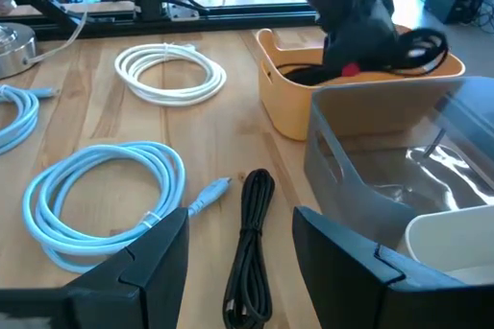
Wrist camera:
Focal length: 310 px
For alignment with the white bin near column 468, row 241, the direction of travel is right.
Right now, the red tag near column 351, row 70 is 0.252 m from the gripper tips.
To reach the yellow bin near column 284, row 96, the hand has to go right.
Aligning the fingers with the white bin near column 468, row 241, as seen in the wrist camera, takes a vertical move of 0.064 m down.
